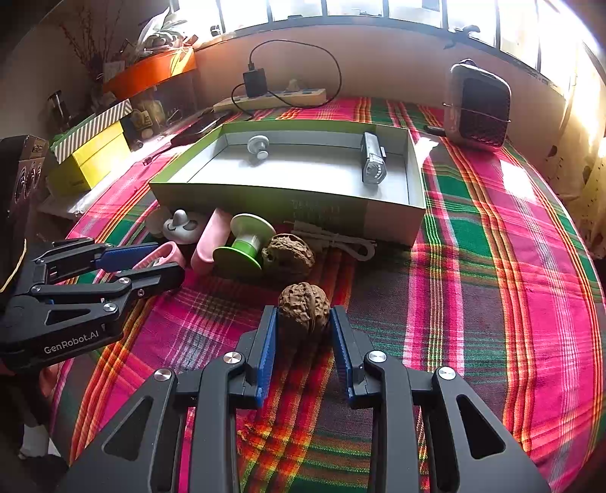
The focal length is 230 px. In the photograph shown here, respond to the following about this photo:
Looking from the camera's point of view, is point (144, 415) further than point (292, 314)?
No

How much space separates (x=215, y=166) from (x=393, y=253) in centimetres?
22.7

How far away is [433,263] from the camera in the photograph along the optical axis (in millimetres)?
144

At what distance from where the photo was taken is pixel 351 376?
0.070 m

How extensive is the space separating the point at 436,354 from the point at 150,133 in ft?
2.308

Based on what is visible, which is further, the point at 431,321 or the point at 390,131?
the point at 390,131

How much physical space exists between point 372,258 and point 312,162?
13.7 centimetres

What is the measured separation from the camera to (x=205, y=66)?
1.514 ft

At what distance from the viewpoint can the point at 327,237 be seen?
155mm

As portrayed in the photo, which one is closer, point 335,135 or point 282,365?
point 282,365

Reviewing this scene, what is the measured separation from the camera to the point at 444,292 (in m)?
0.129

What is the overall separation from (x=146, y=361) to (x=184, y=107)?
2.176 feet

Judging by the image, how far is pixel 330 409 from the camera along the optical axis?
3.80 inches

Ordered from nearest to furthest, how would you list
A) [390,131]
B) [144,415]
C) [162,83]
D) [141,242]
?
[144,415] < [141,242] < [390,131] < [162,83]

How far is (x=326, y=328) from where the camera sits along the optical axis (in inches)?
4.88

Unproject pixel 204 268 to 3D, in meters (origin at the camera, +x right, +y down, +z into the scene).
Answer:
(-0.064, 0.009, 0.145)

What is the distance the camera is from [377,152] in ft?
0.640

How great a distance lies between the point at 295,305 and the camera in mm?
112

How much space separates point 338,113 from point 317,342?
0.389 meters

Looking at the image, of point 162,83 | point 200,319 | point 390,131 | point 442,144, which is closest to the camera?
point 200,319

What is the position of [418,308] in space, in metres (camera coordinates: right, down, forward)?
(0.071, 0.033, 0.126)

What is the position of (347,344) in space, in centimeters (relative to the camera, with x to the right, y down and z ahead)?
(1.8, 3.5, 8.4)

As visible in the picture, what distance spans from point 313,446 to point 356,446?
0.021 m
